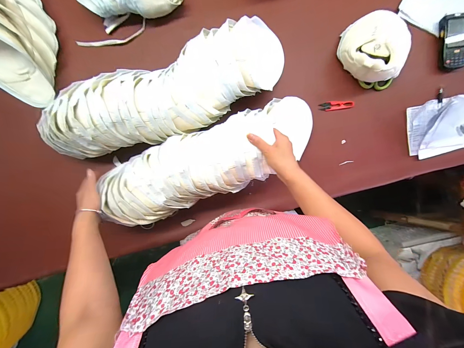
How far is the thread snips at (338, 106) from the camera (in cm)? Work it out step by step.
Endpoints: (318, 107), (354, 103)
Physical size: about 11.0 cm
Size in the image = sqrt((354 - 318)^2 + (107 - 103)^2) = 36 px
Focal length: about 200 px
Depth = focal length * physical size / size in the image = 200 * 11.0 / 36 = 61.1 cm
